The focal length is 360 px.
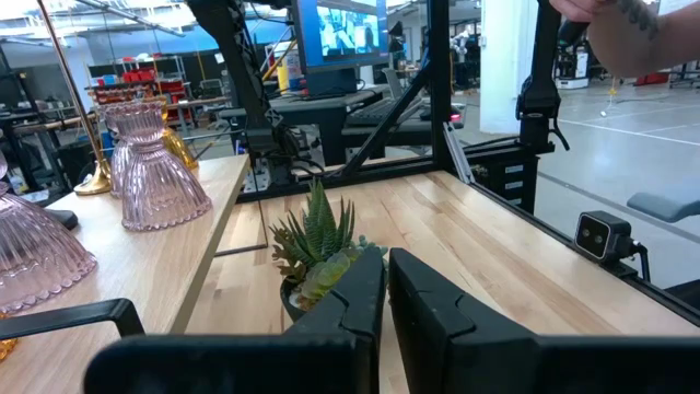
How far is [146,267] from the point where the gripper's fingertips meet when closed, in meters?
0.17

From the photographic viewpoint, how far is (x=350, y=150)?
1.03 metres

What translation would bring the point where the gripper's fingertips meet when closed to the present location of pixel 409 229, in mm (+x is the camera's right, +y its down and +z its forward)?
(79, 26, 447)

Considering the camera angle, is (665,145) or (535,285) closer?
(535,285)

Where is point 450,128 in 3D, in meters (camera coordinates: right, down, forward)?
(0.210, -0.155, 0.765)

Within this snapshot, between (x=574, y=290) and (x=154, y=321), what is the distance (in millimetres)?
397

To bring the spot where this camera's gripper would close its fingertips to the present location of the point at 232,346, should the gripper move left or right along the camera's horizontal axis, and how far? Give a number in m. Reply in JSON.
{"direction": "left", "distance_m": 0.022}

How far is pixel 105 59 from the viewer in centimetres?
346.6

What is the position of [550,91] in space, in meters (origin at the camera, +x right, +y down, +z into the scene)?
(0.437, -0.241, 0.778)

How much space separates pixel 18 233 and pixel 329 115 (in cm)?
85.0

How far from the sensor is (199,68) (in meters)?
3.67

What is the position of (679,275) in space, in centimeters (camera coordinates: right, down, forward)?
(134.2, 30.6, 144.1)

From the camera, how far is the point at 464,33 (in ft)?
13.10

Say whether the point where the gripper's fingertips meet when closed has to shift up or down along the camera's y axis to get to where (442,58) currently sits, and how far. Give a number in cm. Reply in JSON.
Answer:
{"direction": "up", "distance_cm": 30.7}

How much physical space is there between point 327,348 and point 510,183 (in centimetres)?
86.8

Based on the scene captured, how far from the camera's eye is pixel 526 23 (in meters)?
3.29

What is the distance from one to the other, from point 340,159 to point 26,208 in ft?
2.82

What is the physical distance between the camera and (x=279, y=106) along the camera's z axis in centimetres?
103.8

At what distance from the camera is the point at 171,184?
283 millimetres

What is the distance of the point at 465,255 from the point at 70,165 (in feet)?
11.78

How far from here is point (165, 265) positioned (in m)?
0.21

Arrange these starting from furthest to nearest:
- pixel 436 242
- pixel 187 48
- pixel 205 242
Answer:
pixel 187 48 > pixel 436 242 > pixel 205 242

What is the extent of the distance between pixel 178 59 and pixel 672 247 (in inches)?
160.14

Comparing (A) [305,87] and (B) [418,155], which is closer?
(B) [418,155]

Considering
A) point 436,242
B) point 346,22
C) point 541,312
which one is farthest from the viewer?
point 346,22

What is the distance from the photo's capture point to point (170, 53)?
11.716 feet

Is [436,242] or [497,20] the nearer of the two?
[436,242]
